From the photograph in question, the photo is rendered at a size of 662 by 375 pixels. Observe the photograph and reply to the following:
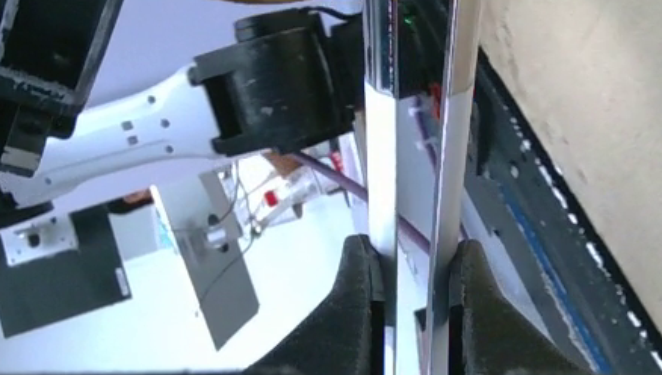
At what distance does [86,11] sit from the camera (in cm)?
19.1

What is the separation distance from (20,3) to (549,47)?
204 millimetres

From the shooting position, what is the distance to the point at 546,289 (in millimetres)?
369

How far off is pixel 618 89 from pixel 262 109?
0.784 ft

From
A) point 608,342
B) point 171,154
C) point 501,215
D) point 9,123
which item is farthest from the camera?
point 171,154

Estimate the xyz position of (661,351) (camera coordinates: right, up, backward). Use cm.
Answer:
(14.1, -7.1, -26.3)

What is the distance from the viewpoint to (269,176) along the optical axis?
51.79 inches

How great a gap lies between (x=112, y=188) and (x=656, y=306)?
91.8cm

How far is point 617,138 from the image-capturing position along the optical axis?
245 millimetres

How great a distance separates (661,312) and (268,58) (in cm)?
27.0

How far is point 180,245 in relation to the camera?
4.419ft

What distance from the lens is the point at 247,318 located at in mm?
1496

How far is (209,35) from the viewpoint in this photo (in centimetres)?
76.2

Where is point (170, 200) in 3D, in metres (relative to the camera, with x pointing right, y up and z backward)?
(-0.300, -0.024, -1.302)

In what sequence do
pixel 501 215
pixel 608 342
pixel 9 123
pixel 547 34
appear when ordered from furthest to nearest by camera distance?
pixel 501 215, pixel 608 342, pixel 547 34, pixel 9 123

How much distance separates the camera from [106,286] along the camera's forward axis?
1.296m

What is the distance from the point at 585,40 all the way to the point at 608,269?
0.359 ft

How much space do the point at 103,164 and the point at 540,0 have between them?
1.092 ft

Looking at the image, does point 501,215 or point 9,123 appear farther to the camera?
point 501,215

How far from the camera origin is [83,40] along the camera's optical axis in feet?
0.640

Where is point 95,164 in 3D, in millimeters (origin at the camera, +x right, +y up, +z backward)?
(-163, 17, -487)

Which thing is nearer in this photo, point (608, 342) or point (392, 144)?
point (392, 144)
